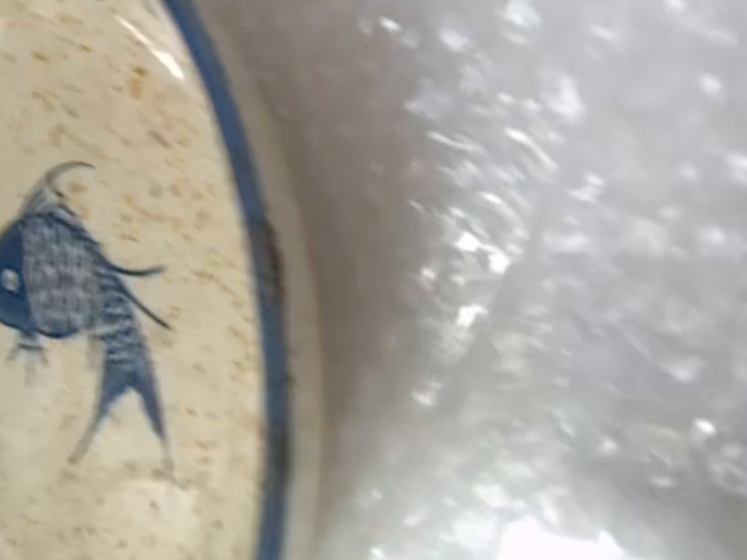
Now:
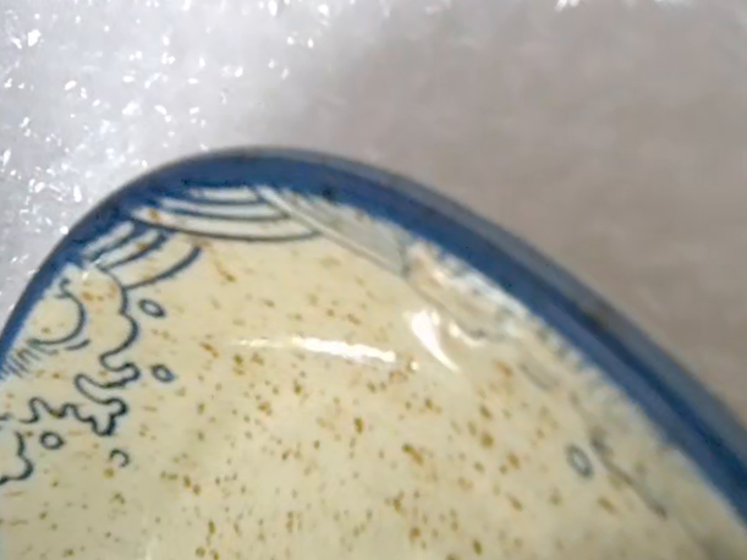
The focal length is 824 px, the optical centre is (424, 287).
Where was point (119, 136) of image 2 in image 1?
out of view
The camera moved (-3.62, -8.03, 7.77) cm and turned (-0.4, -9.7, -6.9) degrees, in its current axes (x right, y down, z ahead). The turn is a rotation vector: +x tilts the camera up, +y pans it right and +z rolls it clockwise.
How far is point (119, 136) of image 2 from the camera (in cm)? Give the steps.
In image 1: out of view, so can't triangulate
Depth ~ 18.0 cm
